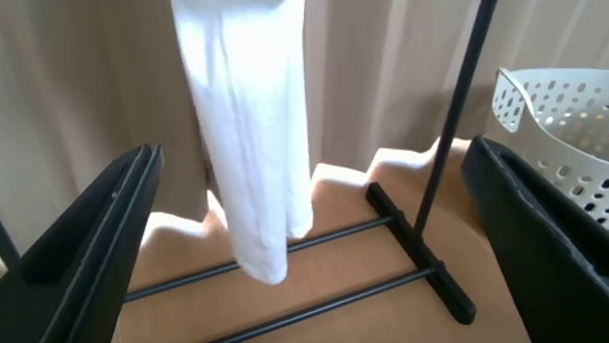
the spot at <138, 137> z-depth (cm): 85.6
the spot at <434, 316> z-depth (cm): 86.4
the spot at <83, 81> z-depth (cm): 71.5
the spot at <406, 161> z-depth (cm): 124.9
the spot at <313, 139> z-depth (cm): 104.7
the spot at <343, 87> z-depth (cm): 99.1
